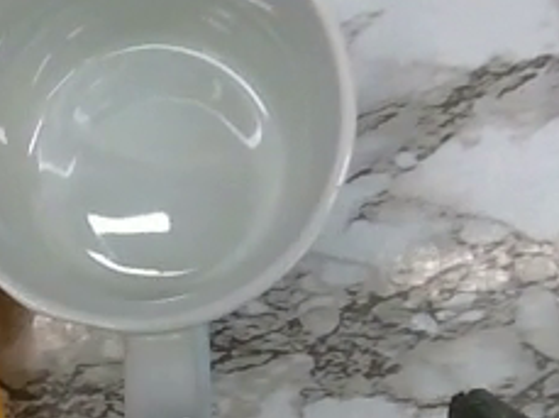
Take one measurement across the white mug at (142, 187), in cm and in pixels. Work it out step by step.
Physical size ≈ 8.1 cm
Opposite edges: (6, 288), (343, 41)
Size in the image = √((343 − 6)² + (288 − 41)²) = 418 px
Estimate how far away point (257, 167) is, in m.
0.275
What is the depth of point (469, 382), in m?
0.275
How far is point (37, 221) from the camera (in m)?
0.271
